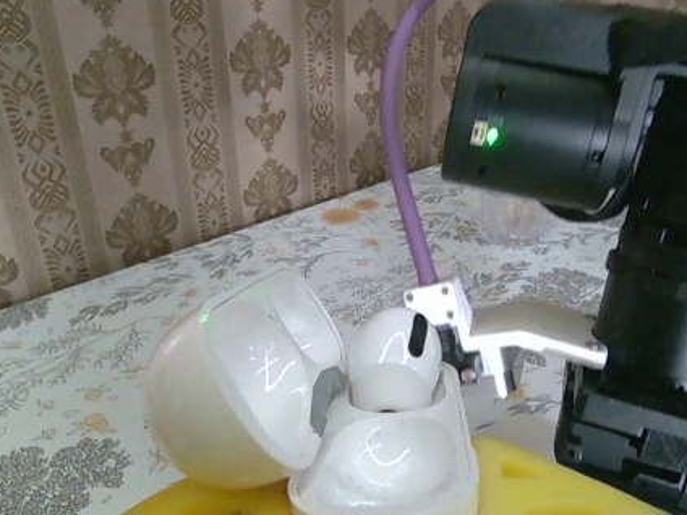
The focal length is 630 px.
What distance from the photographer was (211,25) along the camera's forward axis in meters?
0.562

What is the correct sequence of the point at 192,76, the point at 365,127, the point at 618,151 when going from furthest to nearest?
the point at 365,127
the point at 192,76
the point at 618,151

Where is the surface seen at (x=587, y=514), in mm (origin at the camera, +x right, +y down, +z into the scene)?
(27, 28, 68)

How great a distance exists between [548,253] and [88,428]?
16.21 inches

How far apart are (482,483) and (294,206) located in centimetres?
63.6

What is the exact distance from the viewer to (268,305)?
0.081m

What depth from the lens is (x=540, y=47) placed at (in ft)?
0.657

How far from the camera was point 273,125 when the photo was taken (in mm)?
642

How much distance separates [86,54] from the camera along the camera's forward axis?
19.94 inches

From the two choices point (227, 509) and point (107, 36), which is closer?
point (227, 509)

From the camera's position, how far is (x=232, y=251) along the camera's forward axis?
599mm

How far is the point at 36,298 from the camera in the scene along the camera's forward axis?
532 mm

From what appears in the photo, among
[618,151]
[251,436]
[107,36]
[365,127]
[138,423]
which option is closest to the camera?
[251,436]

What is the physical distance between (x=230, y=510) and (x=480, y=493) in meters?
0.027

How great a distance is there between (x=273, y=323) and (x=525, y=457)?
3.6 centimetres

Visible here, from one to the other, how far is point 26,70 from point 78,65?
3.8 centimetres

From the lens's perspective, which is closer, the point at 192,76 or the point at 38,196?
the point at 38,196

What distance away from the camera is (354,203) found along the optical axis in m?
0.697

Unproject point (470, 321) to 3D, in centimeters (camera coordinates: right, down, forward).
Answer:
(5.0, 2.5, 24.6)

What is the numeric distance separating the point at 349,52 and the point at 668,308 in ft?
1.750

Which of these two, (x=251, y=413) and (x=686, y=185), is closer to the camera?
(x=251, y=413)

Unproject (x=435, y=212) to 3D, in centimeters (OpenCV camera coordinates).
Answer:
(9.8, -4.8, 67.2)

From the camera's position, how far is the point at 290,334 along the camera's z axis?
0.080 m
